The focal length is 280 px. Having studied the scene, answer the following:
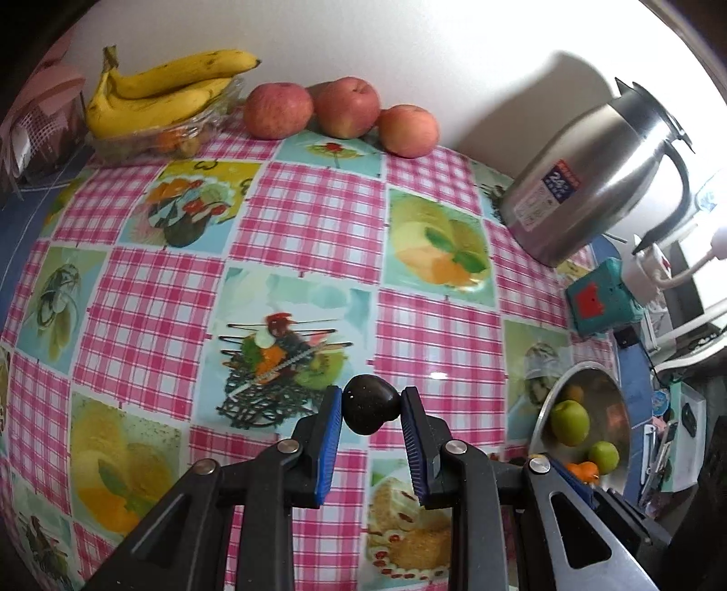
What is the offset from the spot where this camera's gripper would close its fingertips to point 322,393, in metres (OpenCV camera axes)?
(-0.031, 0.015, 0.053)

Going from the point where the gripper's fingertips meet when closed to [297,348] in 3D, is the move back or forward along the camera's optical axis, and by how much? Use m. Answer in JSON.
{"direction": "forward", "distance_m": 0.059}

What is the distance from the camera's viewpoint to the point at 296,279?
0.674 feet

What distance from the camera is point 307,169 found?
0.247 meters

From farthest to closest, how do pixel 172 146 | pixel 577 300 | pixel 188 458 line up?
1. pixel 577 300
2. pixel 172 146
3. pixel 188 458

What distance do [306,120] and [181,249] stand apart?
7.60 inches

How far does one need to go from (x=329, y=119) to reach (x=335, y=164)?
0.207ft

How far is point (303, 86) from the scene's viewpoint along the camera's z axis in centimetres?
25.7

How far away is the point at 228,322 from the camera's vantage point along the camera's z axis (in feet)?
0.595

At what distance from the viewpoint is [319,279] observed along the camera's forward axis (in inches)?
8.28

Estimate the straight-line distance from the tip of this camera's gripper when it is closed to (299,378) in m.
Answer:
0.070

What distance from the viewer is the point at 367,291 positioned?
0.715 ft

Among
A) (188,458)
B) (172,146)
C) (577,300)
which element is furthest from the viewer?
(577,300)

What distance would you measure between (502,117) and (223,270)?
0.391 m

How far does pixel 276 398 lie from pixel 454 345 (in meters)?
0.145

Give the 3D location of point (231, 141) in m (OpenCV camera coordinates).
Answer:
(-0.156, -0.203, 0.242)

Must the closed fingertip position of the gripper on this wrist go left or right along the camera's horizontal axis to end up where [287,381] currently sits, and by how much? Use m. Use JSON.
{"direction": "left", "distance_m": 0.054}

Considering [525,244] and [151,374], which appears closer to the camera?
[151,374]

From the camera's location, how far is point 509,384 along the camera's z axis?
0.743 ft

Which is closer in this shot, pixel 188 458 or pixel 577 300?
pixel 188 458

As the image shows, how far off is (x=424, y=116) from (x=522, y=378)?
0.980 feet

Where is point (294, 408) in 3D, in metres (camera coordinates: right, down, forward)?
(-0.049, 0.059, 0.175)

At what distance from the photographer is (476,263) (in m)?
0.262

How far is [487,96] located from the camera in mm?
252

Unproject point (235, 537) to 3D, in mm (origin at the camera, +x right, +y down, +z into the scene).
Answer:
(-88, 143, 127)

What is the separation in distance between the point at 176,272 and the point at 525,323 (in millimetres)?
323

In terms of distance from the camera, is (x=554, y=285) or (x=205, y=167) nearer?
(x=205, y=167)
